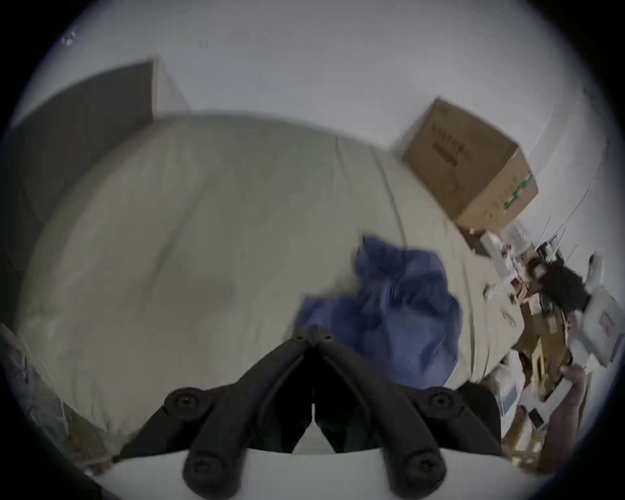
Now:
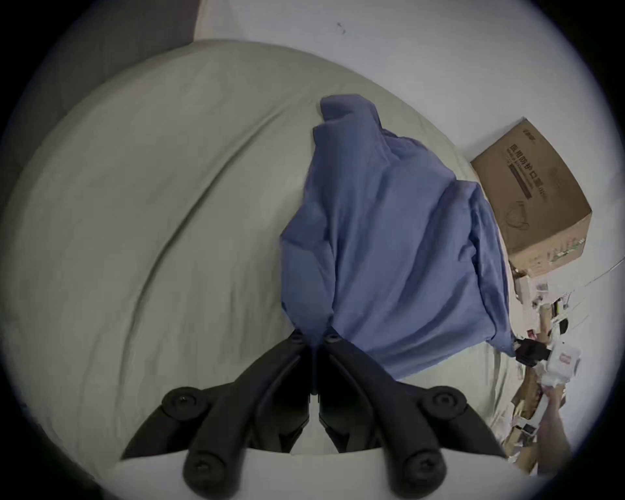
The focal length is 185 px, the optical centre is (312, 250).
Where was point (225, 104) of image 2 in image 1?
[186, 184]
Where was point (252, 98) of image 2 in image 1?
[199, 176]
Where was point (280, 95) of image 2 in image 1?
[214, 169]
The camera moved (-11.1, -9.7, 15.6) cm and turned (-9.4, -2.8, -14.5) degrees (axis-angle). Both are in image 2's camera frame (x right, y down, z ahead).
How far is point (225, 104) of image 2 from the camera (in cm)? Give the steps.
Match in image 1: (186, 184)
Lens distortion: too large to triangulate
Depth ≈ 15.0 cm
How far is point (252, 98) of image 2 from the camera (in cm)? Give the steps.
Match in image 1: (199, 176)
Lens distortion: too large to triangulate
Depth ≈ 16.9 cm
